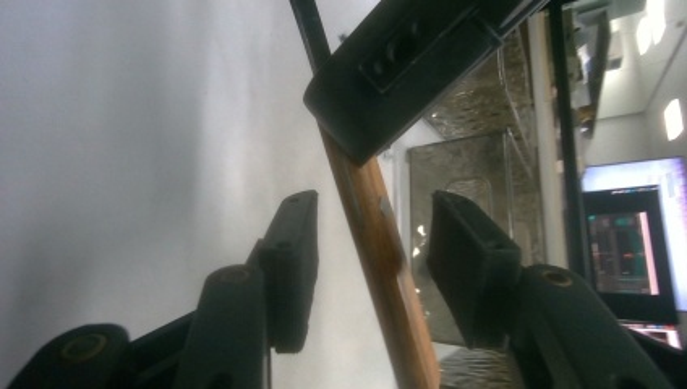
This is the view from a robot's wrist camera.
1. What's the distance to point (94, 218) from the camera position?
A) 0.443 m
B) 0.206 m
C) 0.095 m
C
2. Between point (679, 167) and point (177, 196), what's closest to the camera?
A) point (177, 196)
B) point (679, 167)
A
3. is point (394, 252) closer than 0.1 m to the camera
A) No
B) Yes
B
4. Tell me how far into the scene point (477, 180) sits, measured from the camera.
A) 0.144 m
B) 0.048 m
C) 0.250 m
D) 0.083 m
C
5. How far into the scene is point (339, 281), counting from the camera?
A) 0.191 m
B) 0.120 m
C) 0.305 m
A
